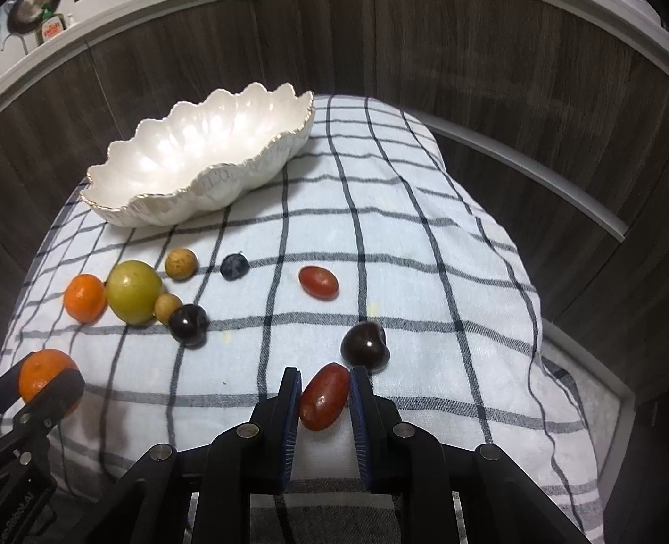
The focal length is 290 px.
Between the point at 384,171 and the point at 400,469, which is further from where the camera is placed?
the point at 384,171

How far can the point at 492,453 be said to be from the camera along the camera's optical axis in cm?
6.1

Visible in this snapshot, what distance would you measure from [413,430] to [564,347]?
79.9 cm

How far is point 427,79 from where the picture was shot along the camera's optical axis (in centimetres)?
45.1

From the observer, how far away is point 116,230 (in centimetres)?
27.0

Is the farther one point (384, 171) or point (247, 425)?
point (384, 171)

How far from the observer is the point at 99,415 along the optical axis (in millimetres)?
137

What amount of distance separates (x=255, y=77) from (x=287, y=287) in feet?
2.562

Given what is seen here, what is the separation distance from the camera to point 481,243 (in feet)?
0.691

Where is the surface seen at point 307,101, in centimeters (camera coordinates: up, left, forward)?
(19.4, 2.9, 29.0)

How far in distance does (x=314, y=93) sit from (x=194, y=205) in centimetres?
59.9

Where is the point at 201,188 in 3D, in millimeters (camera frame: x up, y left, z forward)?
(66, 101, 201)

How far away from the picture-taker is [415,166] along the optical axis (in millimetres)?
286

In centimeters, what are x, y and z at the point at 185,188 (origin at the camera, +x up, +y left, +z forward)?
(6.6, 11.3, 19.6)

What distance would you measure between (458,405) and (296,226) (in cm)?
18.3

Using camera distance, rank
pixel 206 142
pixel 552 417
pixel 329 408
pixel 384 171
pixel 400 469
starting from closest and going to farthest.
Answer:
1. pixel 400 469
2. pixel 329 408
3. pixel 552 417
4. pixel 384 171
5. pixel 206 142

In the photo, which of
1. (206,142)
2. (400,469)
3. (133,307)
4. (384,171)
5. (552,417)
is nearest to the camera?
(400,469)

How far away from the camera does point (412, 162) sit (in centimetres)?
29.3

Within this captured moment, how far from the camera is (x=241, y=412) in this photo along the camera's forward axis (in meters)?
0.148

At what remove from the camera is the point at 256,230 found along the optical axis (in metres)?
0.245

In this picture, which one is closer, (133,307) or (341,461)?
(341,461)

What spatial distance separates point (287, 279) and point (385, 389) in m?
0.103

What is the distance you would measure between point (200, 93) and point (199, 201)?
606 millimetres
